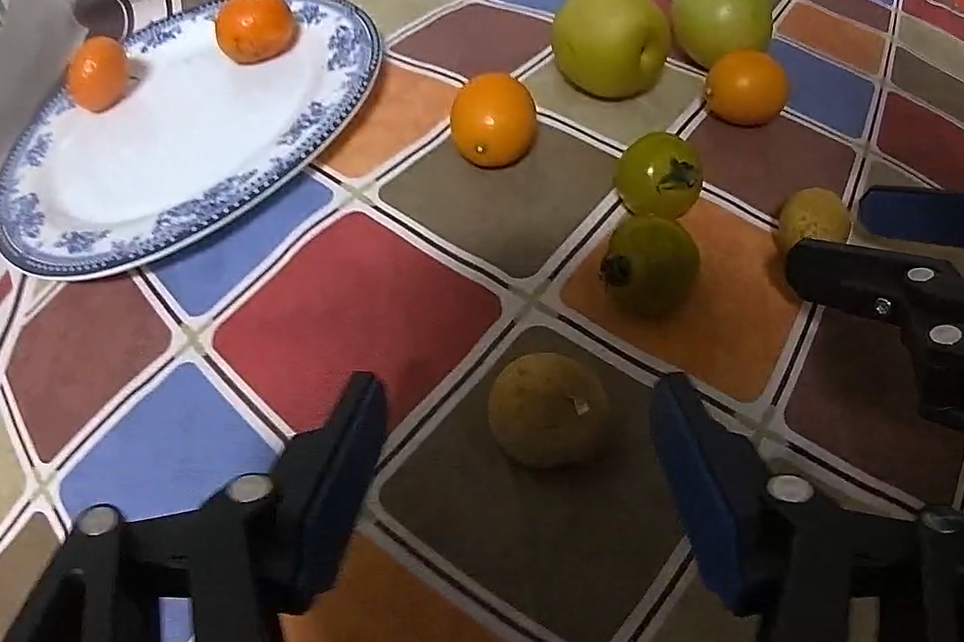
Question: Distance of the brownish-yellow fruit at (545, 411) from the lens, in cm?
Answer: 11.8cm

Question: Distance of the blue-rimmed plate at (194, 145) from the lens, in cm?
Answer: 21.2cm

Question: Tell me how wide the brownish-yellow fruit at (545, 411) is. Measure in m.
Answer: 0.028m

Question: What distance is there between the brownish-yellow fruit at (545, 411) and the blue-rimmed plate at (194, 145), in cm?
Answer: 19.4cm

